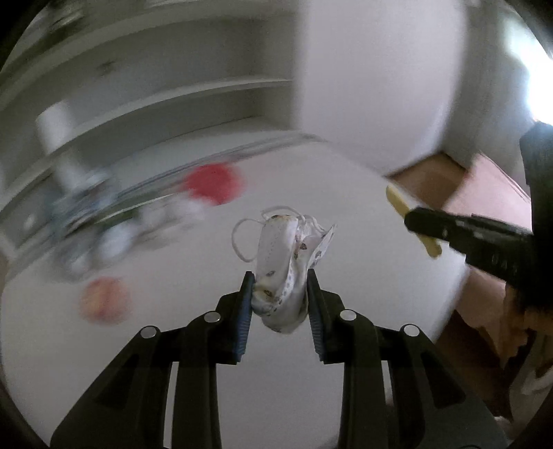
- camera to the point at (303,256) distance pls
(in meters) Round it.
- 0.13 meters
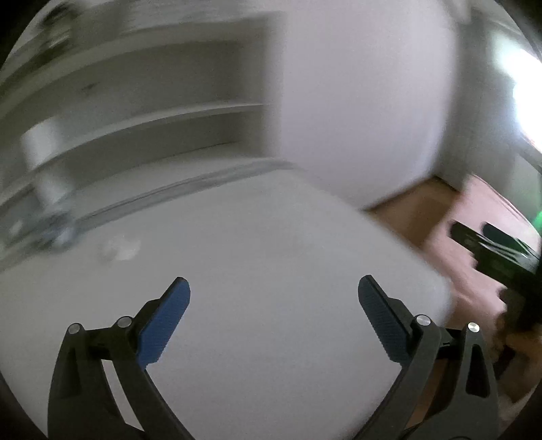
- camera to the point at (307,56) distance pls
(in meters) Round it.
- 0.50 meters
